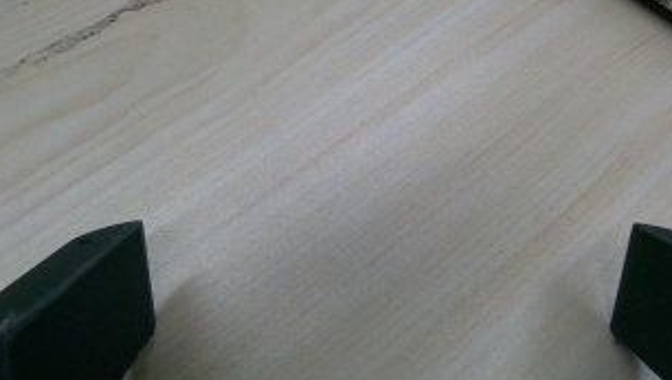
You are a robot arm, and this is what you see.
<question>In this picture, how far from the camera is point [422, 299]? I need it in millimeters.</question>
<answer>99 millimeters.</answer>
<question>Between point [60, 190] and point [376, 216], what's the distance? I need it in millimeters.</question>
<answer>74 millimeters.</answer>
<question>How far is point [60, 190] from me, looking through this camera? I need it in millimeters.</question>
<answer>112 millimeters.</answer>
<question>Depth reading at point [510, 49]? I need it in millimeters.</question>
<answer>131 millimeters.</answer>
